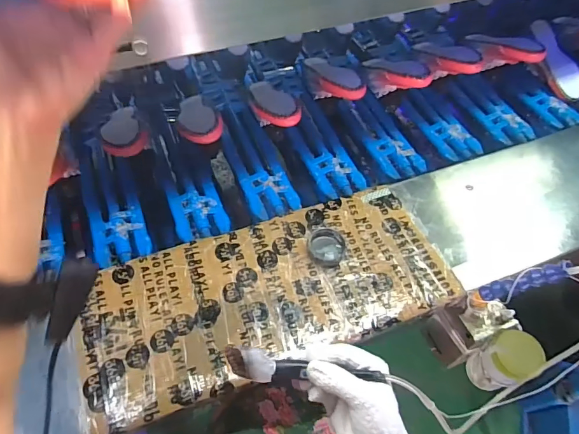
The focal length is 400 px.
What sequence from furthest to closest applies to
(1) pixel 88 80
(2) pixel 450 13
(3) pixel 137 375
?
(2) pixel 450 13 → (3) pixel 137 375 → (1) pixel 88 80

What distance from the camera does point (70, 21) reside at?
285mm

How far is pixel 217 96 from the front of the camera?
0.893 metres

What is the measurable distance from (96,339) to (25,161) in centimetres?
36.4

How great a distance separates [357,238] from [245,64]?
0.515 meters

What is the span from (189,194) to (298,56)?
1.587 feet

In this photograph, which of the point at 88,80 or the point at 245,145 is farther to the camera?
the point at 245,145

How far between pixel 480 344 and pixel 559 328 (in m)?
0.114

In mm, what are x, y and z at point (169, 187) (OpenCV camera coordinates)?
(-230, -56, 776)

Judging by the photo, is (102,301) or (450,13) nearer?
(102,301)

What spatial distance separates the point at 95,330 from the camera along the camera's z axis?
0.571m

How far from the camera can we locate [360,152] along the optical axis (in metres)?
0.853

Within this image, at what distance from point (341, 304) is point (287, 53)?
65.3cm

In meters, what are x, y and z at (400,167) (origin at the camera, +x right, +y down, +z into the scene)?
(0.223, -0.099, 0.815)

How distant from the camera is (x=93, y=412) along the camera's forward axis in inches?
20.17

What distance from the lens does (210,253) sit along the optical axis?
646 millimetres

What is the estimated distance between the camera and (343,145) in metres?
0.865

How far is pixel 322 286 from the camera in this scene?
62.3 cm

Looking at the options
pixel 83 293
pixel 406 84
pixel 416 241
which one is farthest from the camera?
pixel 406 84

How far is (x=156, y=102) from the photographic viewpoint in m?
0.871

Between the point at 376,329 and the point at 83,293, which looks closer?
the point at 83,293

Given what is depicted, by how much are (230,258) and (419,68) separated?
53.4 centimetres

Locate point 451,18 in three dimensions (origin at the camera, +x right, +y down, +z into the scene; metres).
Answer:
(0.433, -0.531, 1.103)
